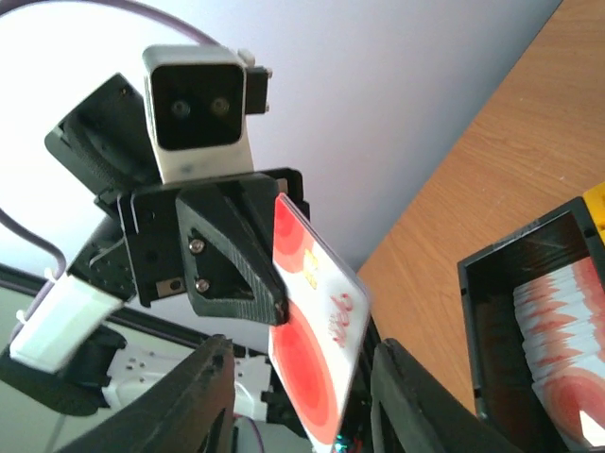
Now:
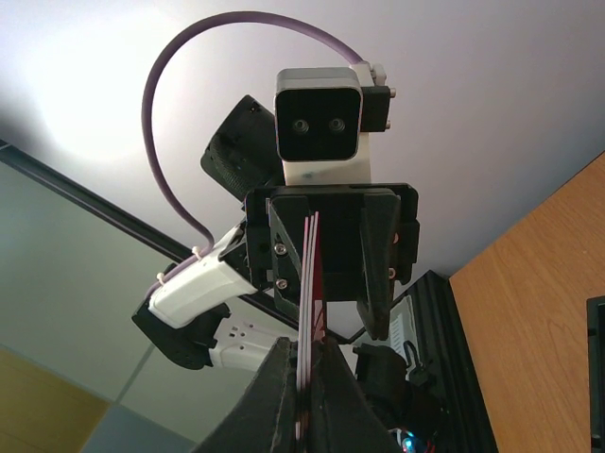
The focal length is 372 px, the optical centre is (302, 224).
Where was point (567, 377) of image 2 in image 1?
[460, 341]
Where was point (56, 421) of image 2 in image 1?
out of view
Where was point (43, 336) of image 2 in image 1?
out of view
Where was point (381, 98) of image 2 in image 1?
moved
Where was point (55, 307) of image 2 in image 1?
out of view
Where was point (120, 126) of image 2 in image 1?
out of view
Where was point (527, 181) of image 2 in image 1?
[409, 171]
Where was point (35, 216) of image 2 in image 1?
out of view
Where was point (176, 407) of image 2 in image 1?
out of view
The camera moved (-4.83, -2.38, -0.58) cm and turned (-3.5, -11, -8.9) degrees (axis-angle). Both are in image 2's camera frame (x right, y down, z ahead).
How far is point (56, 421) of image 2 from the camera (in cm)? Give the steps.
Same point in image 1: out of view, so can't triangulate
Depth by eye ≈ 166.4 cm
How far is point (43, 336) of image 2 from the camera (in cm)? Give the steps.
Same point in image 1: out of view, so can't triangulate
Depth by eye ≈ 113.0 cm
